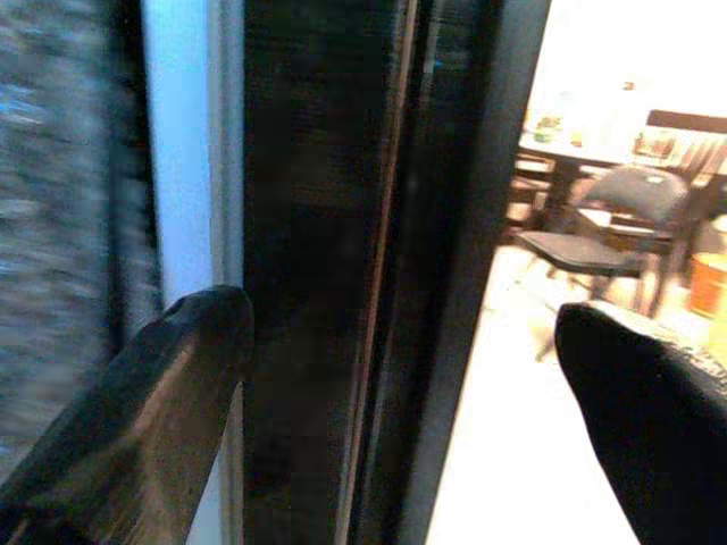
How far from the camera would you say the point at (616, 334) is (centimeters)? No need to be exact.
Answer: It's roughly 8cm from the lens.
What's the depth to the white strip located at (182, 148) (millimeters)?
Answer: Depth: 94mm.
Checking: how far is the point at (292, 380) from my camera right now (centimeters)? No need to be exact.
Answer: The point at (292, 380) sits about 12cm away.
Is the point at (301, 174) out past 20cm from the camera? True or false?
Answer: False.
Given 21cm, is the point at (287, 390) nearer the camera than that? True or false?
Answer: True.
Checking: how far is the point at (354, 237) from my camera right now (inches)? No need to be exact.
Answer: I'd estimate 4in.
